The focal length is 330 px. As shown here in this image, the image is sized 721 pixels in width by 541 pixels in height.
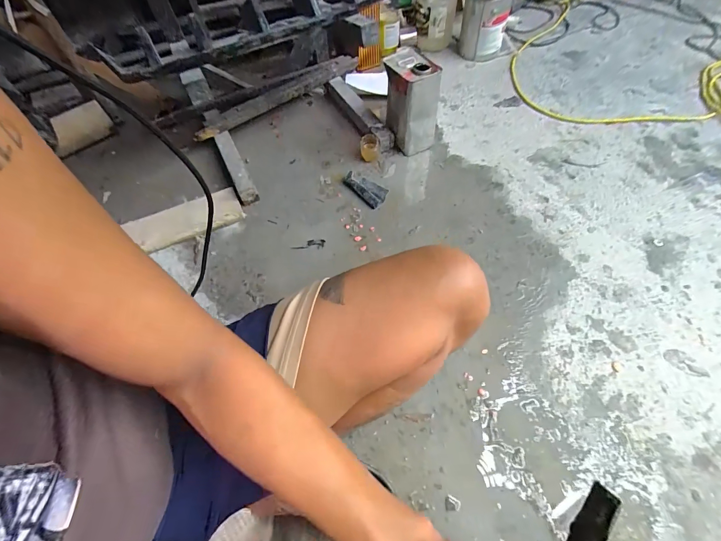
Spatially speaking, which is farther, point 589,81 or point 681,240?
point 589,81

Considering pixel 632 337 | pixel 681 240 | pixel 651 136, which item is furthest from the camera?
pixel 651 136

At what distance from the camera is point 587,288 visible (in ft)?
2.523

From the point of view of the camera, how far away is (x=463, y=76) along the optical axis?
1.231 meters

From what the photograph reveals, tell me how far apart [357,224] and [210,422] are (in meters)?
0.682

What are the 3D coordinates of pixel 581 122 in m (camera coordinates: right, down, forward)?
(0.723, -0.485, 1.086)

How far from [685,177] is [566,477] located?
901 mm

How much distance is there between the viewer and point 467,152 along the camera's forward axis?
41.06 inches

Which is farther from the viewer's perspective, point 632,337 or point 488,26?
point 488,26

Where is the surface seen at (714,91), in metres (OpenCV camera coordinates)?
(1.177, -0.598, 1.107)

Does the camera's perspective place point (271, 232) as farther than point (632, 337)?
Yes

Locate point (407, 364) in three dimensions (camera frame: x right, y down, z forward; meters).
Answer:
(0.048, 0.097, 0.343)

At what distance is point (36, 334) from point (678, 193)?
1286 millimetres

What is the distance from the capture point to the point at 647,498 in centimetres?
55.8

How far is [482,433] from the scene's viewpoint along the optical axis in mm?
622

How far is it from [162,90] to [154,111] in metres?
0.078

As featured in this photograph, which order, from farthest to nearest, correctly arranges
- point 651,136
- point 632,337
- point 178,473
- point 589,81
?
point 589,81
point 651,136
point 632,337
point 178,473

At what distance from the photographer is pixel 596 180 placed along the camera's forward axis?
938 mm

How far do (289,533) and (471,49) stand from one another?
1.549m

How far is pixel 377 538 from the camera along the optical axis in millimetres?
246

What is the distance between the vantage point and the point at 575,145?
3.335 feet

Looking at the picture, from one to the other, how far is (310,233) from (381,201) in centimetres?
21.8

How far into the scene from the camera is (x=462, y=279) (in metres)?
0.343
